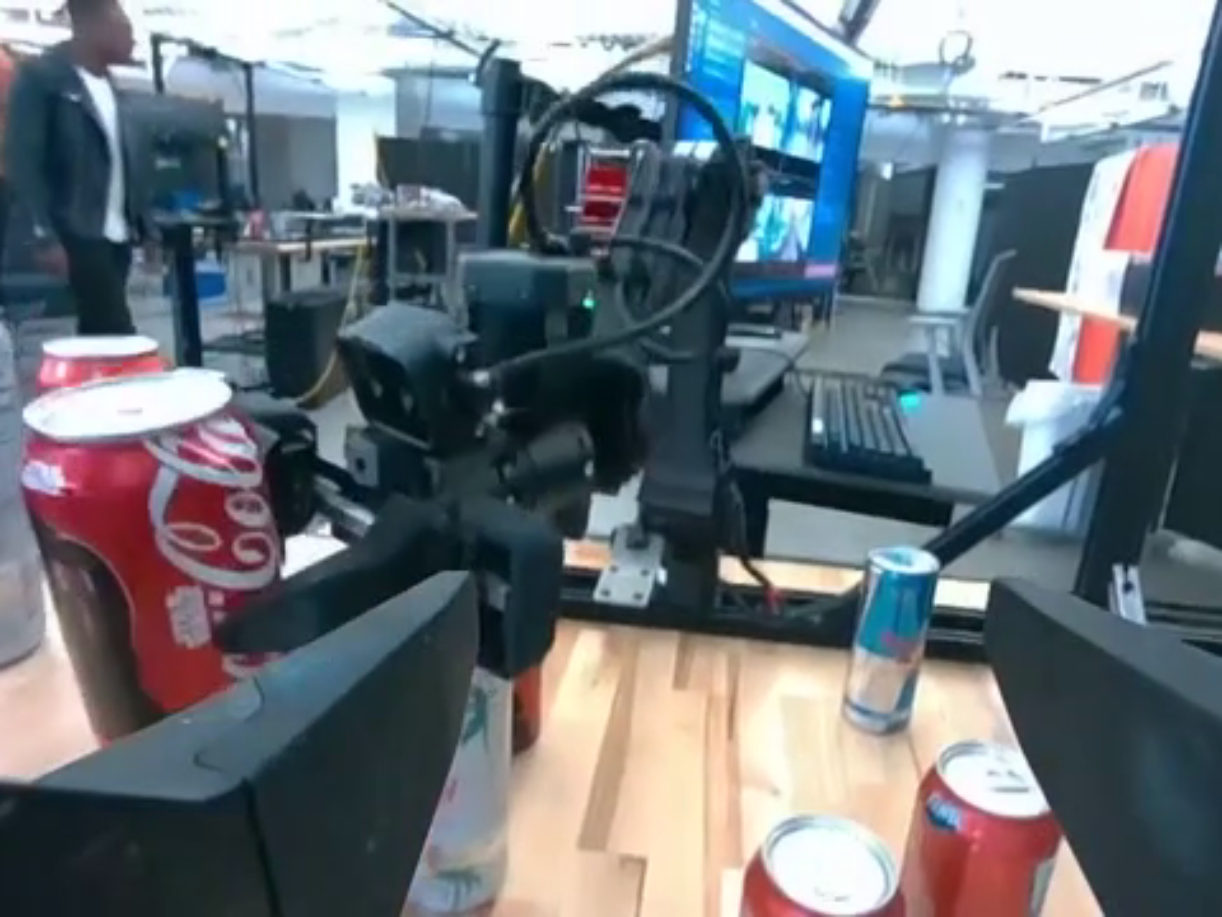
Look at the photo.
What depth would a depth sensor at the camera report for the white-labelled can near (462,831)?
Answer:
41.6 cm
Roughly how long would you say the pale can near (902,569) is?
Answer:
14.0 cm
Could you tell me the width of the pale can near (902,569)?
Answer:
4.7 cm
